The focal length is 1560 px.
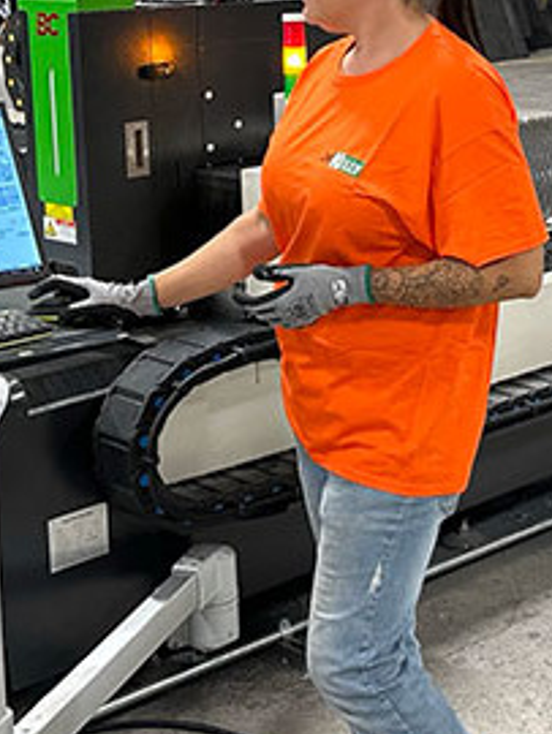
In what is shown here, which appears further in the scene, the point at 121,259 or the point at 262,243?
the point at 121,259

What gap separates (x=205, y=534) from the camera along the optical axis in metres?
3.18

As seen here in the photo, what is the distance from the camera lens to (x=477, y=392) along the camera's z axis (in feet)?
6.96

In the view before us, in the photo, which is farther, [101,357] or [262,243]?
[101,357]

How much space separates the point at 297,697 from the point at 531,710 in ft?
1.51

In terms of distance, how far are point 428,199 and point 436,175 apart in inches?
1.4

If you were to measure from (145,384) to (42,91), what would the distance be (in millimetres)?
765

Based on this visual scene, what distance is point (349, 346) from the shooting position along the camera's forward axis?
2.07 metres

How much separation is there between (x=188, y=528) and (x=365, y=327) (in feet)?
3.43

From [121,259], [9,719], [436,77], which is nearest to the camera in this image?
[436,77]

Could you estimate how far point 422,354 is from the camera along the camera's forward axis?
2.05m

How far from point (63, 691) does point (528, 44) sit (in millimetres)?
12517

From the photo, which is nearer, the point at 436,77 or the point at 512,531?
the point at 436,77

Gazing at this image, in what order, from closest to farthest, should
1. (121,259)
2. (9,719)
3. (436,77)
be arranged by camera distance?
(436,77) → (9,719) → (121,259)

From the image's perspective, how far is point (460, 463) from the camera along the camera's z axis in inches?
82.6

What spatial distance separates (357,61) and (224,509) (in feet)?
3.78

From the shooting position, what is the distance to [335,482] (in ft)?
7.01

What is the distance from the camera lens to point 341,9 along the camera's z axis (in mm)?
2087

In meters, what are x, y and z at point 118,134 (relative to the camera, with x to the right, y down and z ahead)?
(-0.32, -0.47, 3.16)

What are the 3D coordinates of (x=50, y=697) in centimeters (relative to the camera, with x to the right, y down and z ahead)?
(-38, 56, 281)

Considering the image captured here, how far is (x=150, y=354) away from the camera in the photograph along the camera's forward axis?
2.89m

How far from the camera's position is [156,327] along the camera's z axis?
3091 millimetres

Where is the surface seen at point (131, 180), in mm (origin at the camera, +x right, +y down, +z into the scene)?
(-297, -383, 3213)
